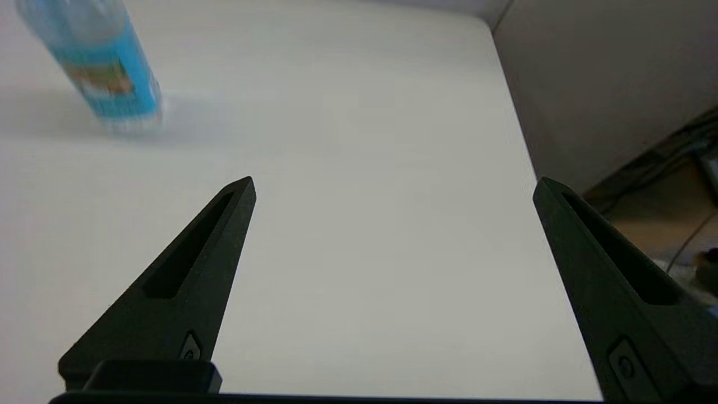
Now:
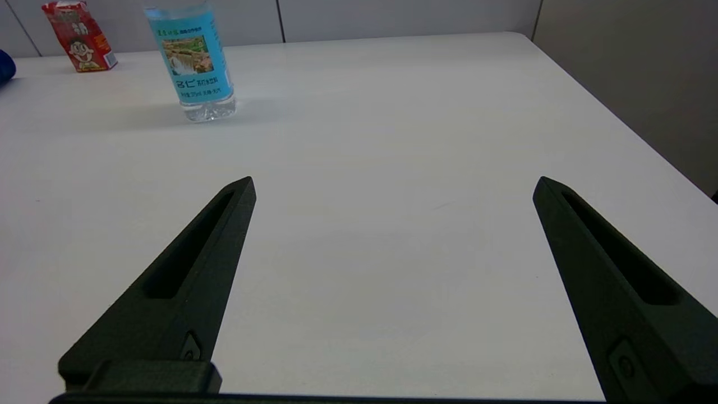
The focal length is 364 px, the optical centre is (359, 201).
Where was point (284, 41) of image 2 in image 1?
out of view
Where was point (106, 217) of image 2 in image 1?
[35, 276]
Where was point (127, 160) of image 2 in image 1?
[37, 187]
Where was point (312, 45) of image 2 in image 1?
[243, 1]
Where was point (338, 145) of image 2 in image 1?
[272, 191]
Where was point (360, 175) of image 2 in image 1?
[292, 236]
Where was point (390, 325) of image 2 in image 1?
out of view
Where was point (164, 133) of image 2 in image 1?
[75, 144]
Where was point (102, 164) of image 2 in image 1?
[4, 191]
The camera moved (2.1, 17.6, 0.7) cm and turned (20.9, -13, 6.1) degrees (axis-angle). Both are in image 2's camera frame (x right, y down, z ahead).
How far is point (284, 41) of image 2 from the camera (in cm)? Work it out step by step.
Match in image 1: out of view, so can't triangulate
Depth by eye: about 56.3 cm
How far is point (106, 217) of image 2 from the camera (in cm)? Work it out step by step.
Match in image 1: (35, 276)
Lens distortion: small
Without the rotation = (35, 276) rotated by (-20.9, 13, -6.1) degrees = (139, 438)
Shift in y = 438 - 217 = 221 px
Pixels from centre = 438 - 201 = 237 px
Depth = (focal length * move down - pixels from centre * move ahead) / shift = (364 * 17.6 - 237 * 0.7) / 221 = (6406.4 - 165.9) / 221 = 6240.5 / 221 = 28.2 cm
